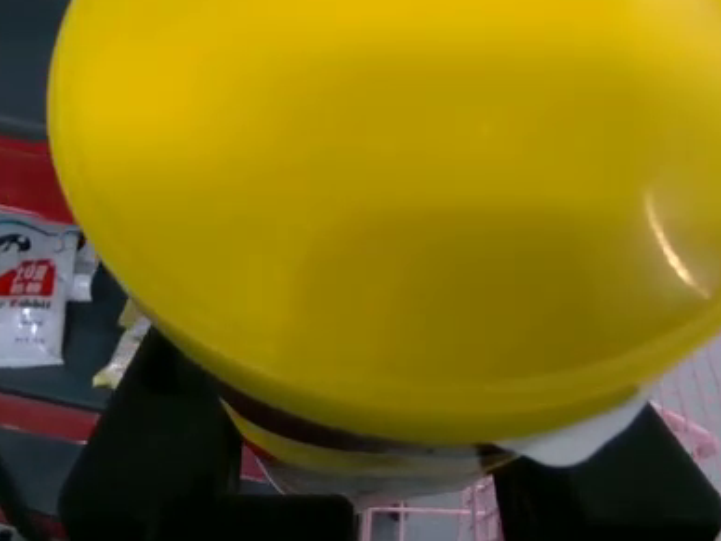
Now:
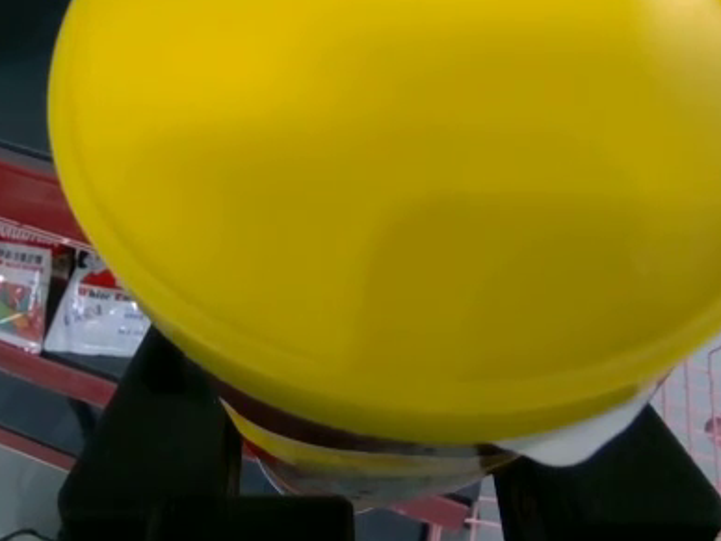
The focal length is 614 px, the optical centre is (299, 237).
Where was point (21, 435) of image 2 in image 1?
out of view
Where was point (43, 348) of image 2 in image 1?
out of view
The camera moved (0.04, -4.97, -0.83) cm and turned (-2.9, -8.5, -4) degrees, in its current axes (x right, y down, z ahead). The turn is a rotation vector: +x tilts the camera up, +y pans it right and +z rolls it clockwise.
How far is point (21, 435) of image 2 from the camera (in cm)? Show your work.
Same point in image 1: out of view, so can't triangulate
Depth: about 104.8 cm
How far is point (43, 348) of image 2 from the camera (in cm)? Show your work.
Same point in image 1: out of view, so can't triangulate
Depth: about 70.3 cm
